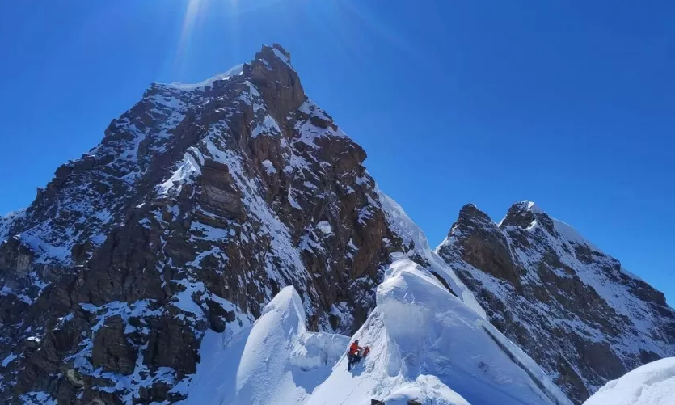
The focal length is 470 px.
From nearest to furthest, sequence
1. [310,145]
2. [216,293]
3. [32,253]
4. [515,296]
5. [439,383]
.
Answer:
[439,383] → [216,293] → [32,253] → [310,145] → [515,296]

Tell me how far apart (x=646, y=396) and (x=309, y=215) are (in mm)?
49245

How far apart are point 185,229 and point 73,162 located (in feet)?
120

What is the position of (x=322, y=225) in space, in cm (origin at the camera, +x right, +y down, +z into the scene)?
(-175, 275, 5681)

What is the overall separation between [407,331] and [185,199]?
30.3m

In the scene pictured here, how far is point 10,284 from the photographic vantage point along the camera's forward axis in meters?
51.5

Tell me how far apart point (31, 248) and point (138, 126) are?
24.2 meters

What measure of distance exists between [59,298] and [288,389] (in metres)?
26.3

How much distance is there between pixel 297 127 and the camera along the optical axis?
6696cm

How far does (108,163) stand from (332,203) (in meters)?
30.8

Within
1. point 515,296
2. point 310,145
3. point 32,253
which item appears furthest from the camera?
point 515,296

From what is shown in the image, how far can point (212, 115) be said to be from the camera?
5521 cm

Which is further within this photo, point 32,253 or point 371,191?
point 371,191

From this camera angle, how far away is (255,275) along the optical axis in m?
41.3

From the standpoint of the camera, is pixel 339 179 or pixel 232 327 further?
pixel 339 179

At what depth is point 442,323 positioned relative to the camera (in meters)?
16.4

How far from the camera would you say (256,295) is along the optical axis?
40136 millimetres

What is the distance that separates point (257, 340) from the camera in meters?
28.4

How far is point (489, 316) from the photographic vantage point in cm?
6686

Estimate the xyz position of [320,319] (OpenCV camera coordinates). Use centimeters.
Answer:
(-168, 1165, 4653)

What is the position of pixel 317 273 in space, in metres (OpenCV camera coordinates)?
(-2.20, 7.78, 51.26)

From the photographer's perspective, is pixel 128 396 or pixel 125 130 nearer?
pixel 128 396

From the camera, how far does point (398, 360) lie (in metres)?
15.6
